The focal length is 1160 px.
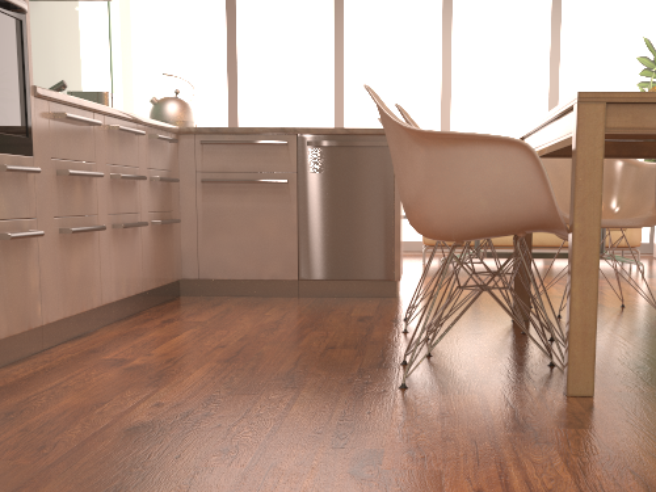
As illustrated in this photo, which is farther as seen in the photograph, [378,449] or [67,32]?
[67,32]

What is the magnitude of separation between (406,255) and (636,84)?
2.64 m

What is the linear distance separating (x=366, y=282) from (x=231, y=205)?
84 centimetres

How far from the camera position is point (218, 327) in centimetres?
487

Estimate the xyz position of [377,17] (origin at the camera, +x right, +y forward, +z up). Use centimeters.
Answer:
(48, 1137, 212)

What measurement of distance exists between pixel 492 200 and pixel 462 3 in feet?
27.4

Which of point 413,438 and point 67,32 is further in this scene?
point 67,32

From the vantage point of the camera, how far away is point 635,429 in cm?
268

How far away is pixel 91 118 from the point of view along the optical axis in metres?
4.61

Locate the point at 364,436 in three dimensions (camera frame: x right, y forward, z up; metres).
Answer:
(0.08, 2.61, -0.43)

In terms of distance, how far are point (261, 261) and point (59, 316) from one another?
2201 mm

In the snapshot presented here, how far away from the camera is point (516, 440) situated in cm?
256

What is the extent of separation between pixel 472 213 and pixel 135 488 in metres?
1.48

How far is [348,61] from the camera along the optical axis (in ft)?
37.4

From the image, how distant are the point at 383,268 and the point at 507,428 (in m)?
3.64

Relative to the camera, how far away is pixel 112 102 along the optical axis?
676cm

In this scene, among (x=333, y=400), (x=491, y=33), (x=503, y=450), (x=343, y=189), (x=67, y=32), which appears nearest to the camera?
(x=503, y=450)

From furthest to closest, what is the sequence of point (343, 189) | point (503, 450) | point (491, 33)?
point (491, 33)
point (343, 189)
point (503, 450)

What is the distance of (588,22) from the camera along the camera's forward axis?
11.2 metres

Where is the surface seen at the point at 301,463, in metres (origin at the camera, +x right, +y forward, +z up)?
(-0.06, 2.34, -0.44)

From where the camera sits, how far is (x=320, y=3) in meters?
11.4

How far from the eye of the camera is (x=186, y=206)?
6.41m

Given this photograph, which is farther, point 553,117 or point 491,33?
point 491,33
